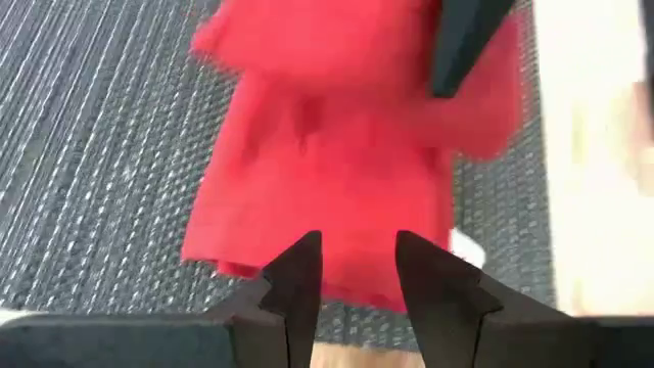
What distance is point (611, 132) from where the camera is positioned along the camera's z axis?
0.235 meters

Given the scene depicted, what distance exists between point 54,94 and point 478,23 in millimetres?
181

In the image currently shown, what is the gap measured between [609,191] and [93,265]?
0.993 ft

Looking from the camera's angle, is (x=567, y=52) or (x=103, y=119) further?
(x=567, y=52)

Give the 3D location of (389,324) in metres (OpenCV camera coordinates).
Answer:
(0.030, 0.069, 0.164)

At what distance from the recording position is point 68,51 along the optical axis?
16.0 cm

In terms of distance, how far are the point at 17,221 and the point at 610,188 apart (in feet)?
1.092

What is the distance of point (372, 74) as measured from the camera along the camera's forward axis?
9.3 cm

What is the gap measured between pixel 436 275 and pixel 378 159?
6.5 cm

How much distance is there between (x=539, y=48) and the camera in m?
0.239

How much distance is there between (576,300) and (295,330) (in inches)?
8.04

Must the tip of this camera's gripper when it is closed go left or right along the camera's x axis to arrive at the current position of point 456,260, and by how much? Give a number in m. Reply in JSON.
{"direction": "right", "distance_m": 0.021}

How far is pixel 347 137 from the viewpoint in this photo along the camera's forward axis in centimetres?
13.1

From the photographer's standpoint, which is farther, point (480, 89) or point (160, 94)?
point (160, 94)

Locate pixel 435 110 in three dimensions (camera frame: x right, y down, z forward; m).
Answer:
(0.032, -0.023, 0.099)

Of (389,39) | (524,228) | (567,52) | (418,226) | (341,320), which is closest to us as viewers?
(389,39)

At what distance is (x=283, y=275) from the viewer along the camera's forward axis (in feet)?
0.237

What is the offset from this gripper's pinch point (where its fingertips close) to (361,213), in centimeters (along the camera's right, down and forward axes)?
(0.2, -0.9, 2.1)

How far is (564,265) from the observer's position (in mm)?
198

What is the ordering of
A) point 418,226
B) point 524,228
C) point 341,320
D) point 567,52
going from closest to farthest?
point 418,226, point 341,320, point 524,228, point 567,52

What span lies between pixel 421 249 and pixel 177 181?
121 millimetres

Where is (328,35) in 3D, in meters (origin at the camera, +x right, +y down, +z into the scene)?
(0.000, -0.043, 0.093)

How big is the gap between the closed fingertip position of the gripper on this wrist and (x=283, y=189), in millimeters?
37

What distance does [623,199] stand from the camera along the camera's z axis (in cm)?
22.2

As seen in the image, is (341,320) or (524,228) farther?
(524,228)

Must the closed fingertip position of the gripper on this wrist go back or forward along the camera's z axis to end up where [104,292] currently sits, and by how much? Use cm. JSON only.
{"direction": "forward", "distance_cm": 2.9}

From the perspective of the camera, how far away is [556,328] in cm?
4.1
